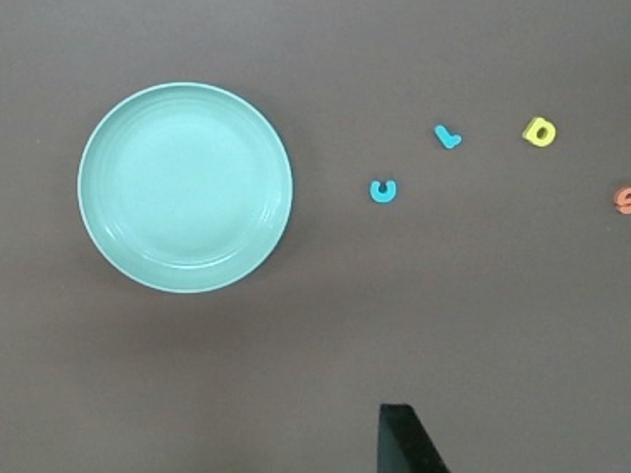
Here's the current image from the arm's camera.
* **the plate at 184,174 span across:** 19.8 centimeters
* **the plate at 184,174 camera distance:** 61.9 centimeters
